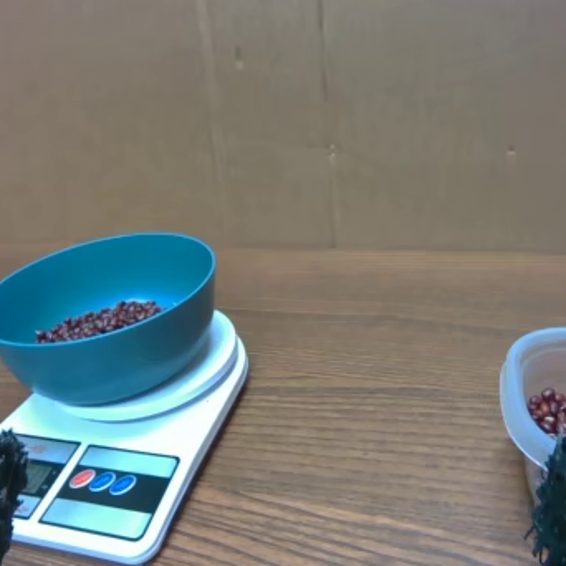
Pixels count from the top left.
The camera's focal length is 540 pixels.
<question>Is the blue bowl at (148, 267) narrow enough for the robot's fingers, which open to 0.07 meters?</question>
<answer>no</answer>
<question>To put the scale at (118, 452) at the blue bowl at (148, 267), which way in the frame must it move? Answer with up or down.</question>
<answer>up</answer>
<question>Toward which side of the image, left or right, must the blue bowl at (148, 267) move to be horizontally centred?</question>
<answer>right</answer>
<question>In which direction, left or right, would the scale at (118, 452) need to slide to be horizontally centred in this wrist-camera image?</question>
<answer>right</answer>
